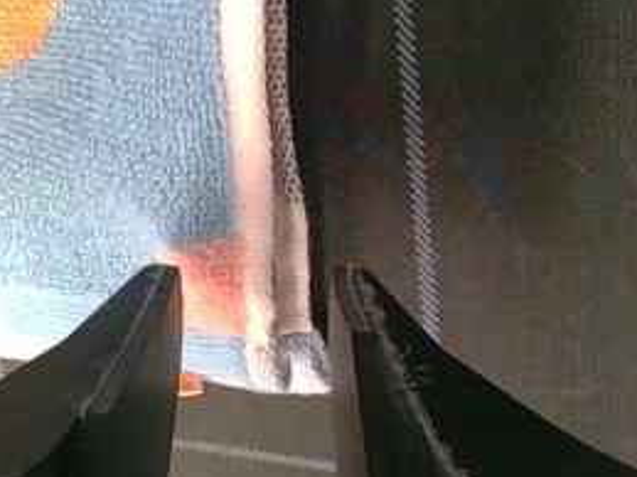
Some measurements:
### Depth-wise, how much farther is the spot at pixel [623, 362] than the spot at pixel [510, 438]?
About 8.3cm.

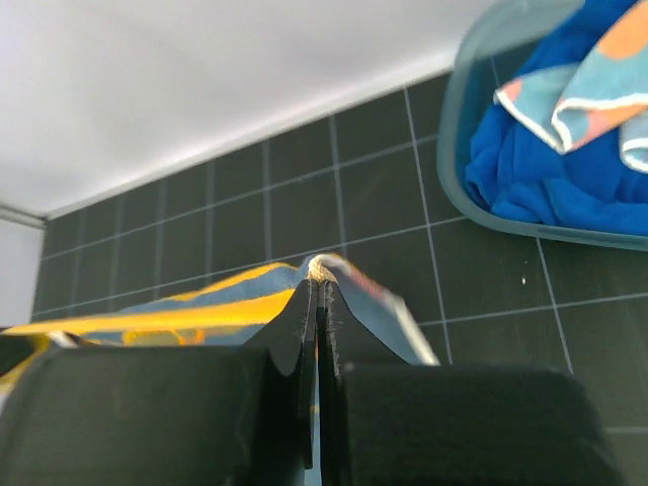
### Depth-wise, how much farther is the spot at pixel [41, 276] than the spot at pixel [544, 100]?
About 38.9cm.

